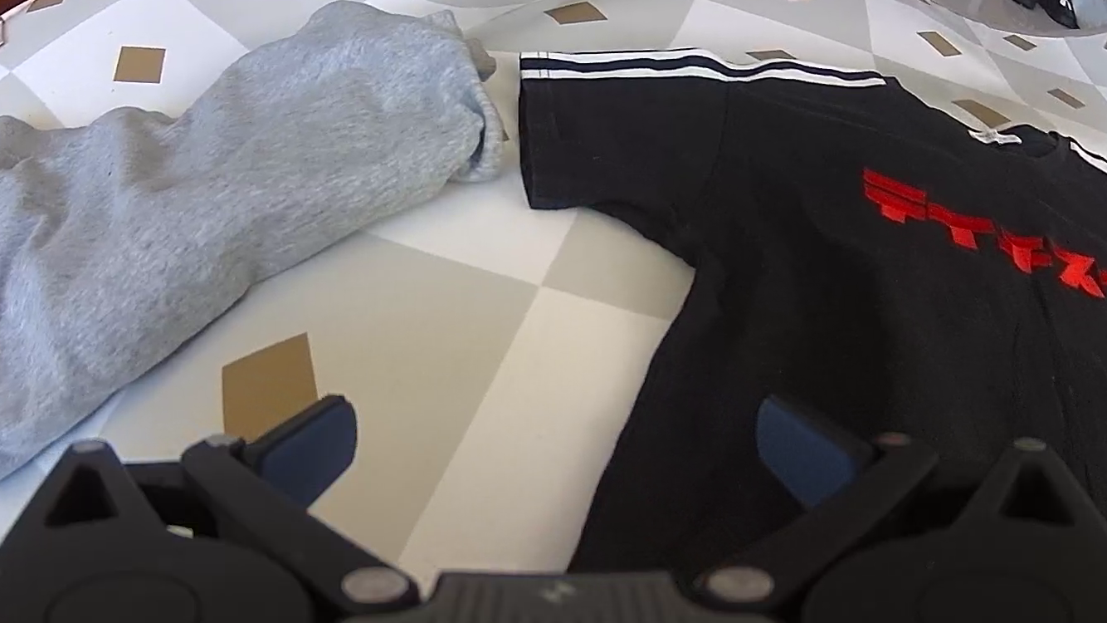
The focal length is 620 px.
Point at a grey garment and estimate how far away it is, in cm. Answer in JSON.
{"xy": [89, 249], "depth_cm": 24.8}
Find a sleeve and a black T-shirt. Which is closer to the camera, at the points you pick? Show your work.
Sleeve: at (615, 136), depth ≈ 33.7 cm
Black T-shirt: at (896, 267), depth ≈ 27.0 cm
Comparison: 27.0 < 33.7
Answer: black T-shirt
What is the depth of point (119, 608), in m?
0.05
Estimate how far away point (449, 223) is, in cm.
29.9
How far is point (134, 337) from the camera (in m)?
0.22
